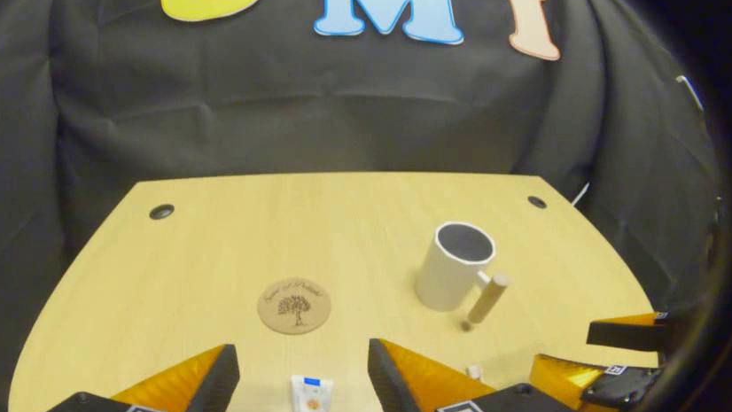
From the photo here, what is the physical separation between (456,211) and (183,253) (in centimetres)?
53.9

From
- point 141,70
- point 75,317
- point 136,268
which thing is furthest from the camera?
point 141,70

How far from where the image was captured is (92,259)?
332 millimetres

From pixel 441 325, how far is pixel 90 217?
121.6 cm

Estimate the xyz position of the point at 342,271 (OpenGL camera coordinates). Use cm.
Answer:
(-3.2, -10.9, -40.6)

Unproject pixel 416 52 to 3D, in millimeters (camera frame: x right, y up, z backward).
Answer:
(162, 471, -667)

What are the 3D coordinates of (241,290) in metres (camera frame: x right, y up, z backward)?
(-0.170, -0.135, -0.351)

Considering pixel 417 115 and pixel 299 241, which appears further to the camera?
pixel 417 115

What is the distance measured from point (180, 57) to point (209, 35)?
0.359 feet

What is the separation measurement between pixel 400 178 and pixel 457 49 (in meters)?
0.47

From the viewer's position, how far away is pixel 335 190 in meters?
0.62

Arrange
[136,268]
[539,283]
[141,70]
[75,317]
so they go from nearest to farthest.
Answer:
[75,317] < [136,268] < [539,283] < [141,70]

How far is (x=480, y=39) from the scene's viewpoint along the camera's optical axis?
0.64 m

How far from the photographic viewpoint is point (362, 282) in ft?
1.28

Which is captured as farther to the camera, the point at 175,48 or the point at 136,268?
the point at 175,48

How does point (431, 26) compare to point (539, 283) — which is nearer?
point (539, 283)

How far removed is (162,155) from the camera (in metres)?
0.70

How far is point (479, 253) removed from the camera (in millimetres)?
349

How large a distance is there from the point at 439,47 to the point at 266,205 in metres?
0.66

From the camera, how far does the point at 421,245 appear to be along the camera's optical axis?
47.5cm

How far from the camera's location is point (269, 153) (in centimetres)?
77.3

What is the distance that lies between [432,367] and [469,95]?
819 millimetres

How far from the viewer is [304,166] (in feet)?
2.65
